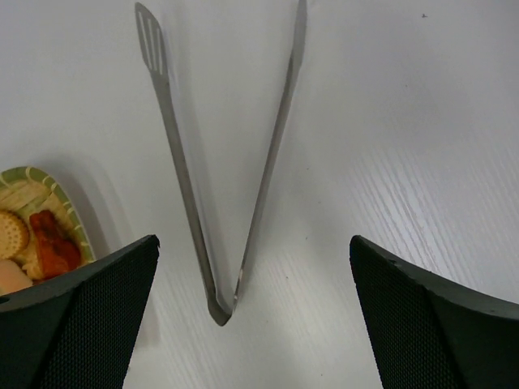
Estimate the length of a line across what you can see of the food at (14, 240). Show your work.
Physical size ≈ 3.9 cm
Opposite edges: (14, 215), (14, 255)
Size in pixels = 255 − 215 = 40 px
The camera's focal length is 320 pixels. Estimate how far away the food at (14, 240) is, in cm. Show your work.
Depth = focal length × physical size ÷ size in pixels = 320 × 3.9 ÷ 40 = 31.2 cm
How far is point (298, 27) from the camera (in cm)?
26.3
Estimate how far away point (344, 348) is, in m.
0.26
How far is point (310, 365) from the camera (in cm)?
26.2
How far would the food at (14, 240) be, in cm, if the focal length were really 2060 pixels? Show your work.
Depth = focal length × physical size ÷ size in pixels = 2060 × 3.9 ÷ 40 = 200.8 cm
